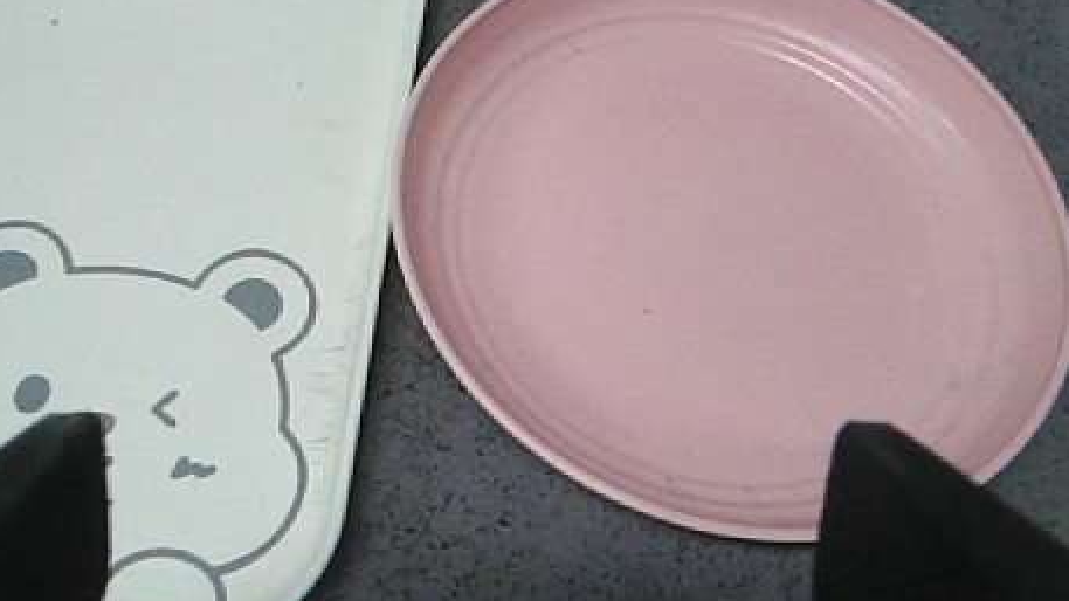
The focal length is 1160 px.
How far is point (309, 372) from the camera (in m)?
0.32
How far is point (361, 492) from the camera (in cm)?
30.8
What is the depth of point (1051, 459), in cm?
33.3
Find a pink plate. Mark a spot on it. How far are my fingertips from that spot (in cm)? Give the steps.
Where the fingertips would meet: pixel (478, 502), depth ≈ 12.0 cm
Pink plate: pixel (721, 216), depth ≈ 36.1 cm
Forward = object depth − fingertip depth = 36.1 − 12.0 = 24.1 cm
Right of the fingertips ≈ 7.6 cm
Down from the fingertips ≈ -2.9 cm
Straight-line distance = √(forward² + right² + down²) = √(24.1² + 7.6² + (-2.9)²) = 25.4 cm
